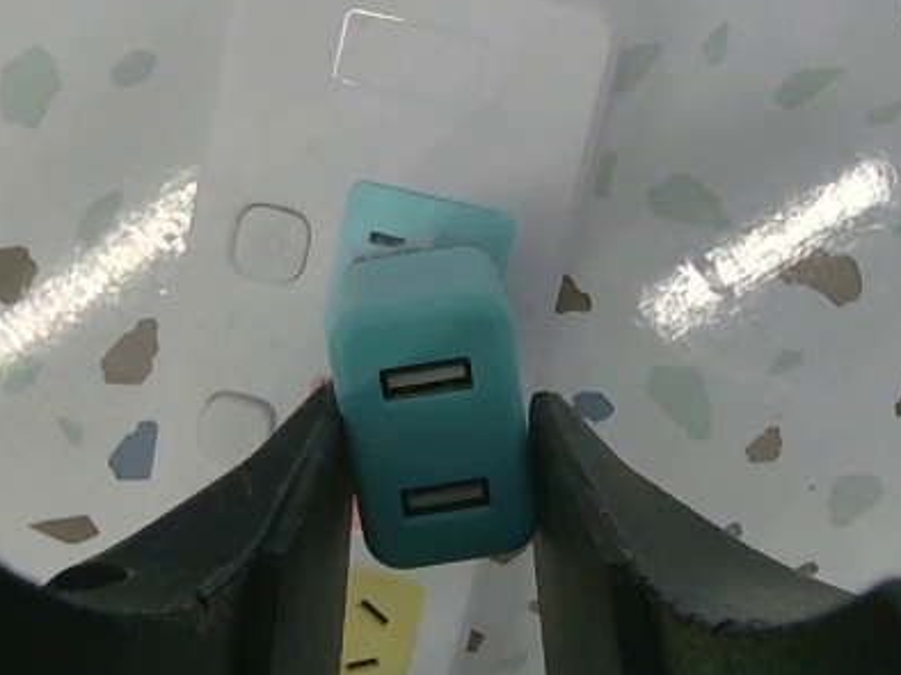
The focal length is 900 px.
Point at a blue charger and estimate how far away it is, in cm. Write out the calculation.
Location: (421, 328)
Endpoints: (335, 379), (517, 365)
Apparent size = √((517 - 335)² + (379 - 365)²) = 183 px
Real size ≈ 2.6 cm
Distance from the camera = focal length · real size / apparent size = 900 · 2.6 / 183 = 12.8 cm
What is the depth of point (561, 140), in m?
0.176
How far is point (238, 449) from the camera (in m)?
0.196
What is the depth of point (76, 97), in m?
0.214
